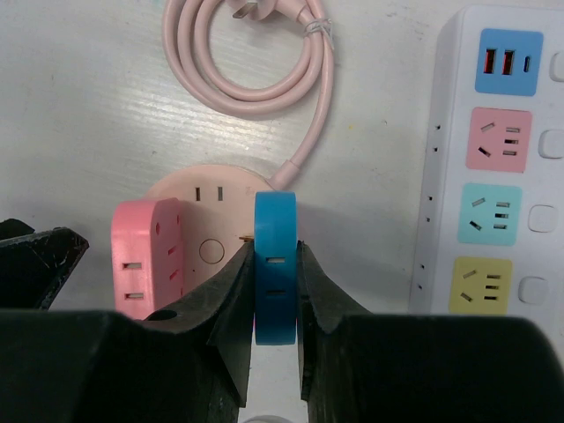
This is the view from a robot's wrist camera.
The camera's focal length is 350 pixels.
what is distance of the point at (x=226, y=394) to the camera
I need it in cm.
about 6.0 centimeters
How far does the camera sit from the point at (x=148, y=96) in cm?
about 21.7 centimeters
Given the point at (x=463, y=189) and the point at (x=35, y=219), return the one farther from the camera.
the point at (x=35, y=219)
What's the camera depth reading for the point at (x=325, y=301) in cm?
about 8.4 centimeters
